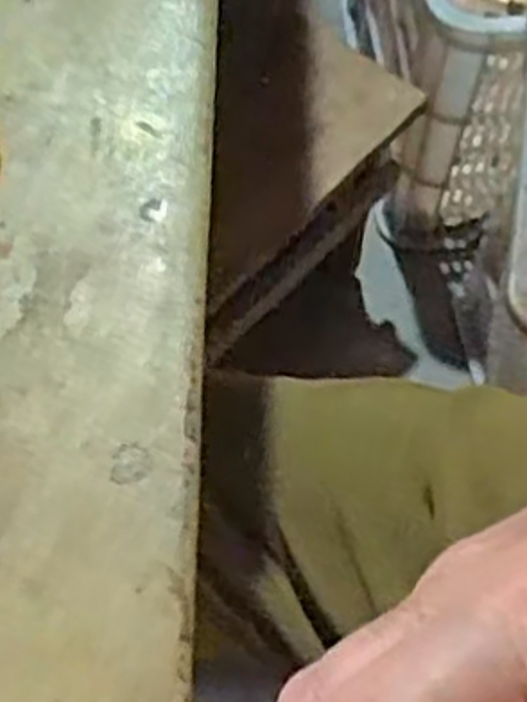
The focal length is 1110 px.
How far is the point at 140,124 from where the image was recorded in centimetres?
34.7

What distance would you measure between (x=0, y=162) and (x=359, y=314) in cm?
83.6

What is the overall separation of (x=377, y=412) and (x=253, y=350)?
1.899 ft

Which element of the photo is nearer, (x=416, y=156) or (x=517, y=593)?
(x=517, y=593)

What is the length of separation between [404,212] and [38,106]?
867 mm

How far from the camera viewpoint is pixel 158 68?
358 millimetres

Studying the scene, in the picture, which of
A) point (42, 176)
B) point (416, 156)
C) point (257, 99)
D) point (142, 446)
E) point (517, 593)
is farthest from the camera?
point (416, 156)

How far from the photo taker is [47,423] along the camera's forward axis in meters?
0.297

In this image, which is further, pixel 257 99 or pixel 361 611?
pixel 257 99

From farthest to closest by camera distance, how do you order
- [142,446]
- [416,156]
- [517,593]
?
[416,156], [142,446], [517,593]

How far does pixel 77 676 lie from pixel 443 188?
3.036 ft

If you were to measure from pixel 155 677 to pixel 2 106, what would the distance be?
18.6 cm

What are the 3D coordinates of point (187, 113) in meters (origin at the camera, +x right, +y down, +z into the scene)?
(-0.024, -0.074, 0.351)

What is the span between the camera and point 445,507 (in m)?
0.509

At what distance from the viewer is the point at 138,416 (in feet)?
0.982

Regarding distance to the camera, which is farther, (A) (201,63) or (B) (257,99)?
(B) (257,99)

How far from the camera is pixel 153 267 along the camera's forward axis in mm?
322

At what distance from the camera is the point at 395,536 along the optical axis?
0.508 metres

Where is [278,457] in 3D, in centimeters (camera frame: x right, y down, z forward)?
(0.7, 5.3, 54.5)

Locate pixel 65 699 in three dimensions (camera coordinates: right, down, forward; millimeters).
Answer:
(-48, 84, 259)

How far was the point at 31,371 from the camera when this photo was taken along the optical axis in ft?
0.999

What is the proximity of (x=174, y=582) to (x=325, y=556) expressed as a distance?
0.810 feet

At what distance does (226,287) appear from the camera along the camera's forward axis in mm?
957
